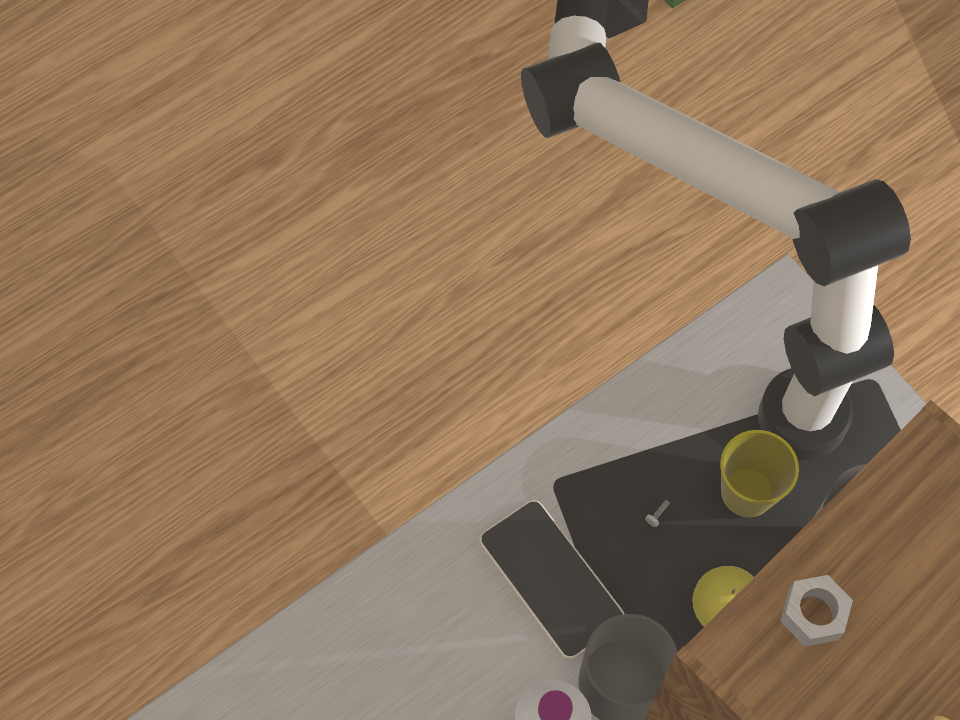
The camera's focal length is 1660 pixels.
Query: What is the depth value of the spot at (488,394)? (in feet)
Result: Around 8 ft.
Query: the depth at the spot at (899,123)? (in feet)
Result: Around 8 ft.
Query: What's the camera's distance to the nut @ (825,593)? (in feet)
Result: Around 4 ft.
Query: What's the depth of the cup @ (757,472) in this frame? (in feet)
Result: Around 6 ft.
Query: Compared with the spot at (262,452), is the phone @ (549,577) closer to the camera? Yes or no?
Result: Yes.
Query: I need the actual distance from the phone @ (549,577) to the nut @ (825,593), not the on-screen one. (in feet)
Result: Around 2 ft.
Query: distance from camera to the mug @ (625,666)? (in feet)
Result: Around 5 ft.
